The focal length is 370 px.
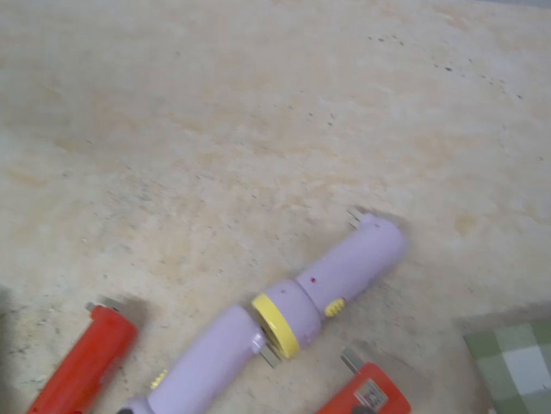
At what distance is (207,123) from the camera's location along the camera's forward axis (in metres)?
0.378

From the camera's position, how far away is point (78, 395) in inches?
9.66

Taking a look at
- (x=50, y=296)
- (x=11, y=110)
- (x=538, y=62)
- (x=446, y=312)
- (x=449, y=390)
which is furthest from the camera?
(x=11, y=110)

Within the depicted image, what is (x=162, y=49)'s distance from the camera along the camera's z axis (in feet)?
1.438

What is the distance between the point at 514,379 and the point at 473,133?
0.194 m

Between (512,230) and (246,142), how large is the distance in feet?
0.769

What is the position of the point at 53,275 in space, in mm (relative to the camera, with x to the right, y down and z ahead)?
(-203, 58, 316)

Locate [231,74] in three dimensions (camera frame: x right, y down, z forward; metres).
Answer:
(-0.051, -0.138, 0.408)

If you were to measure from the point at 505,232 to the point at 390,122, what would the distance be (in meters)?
0.129

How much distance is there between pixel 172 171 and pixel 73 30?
281 mm

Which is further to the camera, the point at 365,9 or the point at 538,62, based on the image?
the point at 365,9

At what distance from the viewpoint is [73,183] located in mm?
357

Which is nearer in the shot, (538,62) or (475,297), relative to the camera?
(475,297)

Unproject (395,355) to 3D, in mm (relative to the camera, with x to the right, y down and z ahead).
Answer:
(83, 98, 265)

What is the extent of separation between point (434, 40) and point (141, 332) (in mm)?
393

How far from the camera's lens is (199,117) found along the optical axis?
15.07 inches

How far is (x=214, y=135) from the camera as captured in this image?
0.370 meters

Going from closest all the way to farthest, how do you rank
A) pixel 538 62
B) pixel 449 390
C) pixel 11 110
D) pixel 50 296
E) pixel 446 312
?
pixel 449 390 → pixel 446 312 → pixel 50 296 → pixel 538 62 → pixel 11 110

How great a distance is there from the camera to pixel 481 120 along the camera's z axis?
0.347 m

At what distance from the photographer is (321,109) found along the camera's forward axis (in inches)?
14.68

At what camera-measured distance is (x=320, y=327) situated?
255 millimetres

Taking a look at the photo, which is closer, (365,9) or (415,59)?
(415,59)

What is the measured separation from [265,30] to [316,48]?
6.9 cm
